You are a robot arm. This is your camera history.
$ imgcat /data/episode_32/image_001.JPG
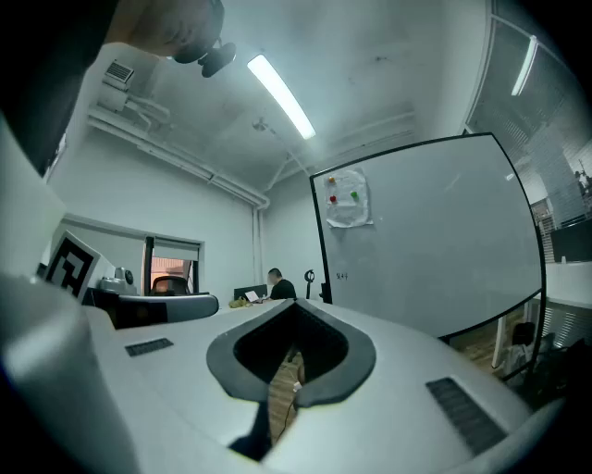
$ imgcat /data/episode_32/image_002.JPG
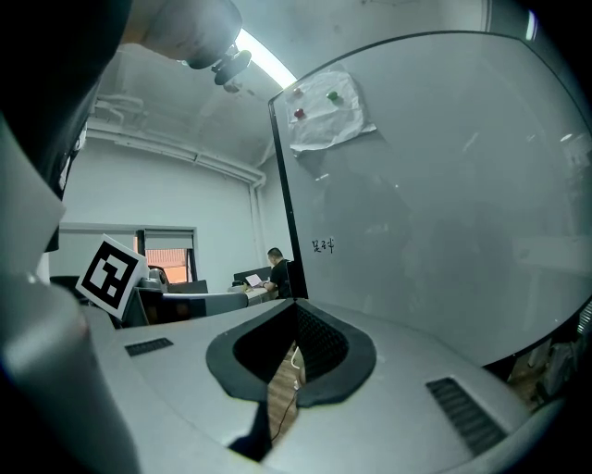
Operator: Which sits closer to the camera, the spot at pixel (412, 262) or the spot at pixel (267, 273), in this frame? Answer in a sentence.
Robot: Between the spot at pixel (412, 262) and the spot at pixel (267, 273), the one that comes first in depth is the spot at pixel (412, 262).
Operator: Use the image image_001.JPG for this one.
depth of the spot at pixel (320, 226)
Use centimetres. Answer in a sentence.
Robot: The camera sees the spot at pixel (320, 226) at a depth of 67 cm.
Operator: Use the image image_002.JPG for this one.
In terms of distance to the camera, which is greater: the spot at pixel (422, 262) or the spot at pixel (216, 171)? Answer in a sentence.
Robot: Of the spot at pixel (422, 262) and the spot at pixel (216, 171), the one farther from the camera is the spot at pixel (216, 171).
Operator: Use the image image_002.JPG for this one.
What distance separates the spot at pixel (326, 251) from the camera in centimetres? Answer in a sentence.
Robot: The spot at pixel (326, 251) appears at a camera distance of 28 cm.
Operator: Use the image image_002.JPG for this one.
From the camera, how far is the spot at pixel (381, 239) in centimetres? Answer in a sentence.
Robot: The camera sees the spot at pixel (381, 239) at a depth of 22 cm.
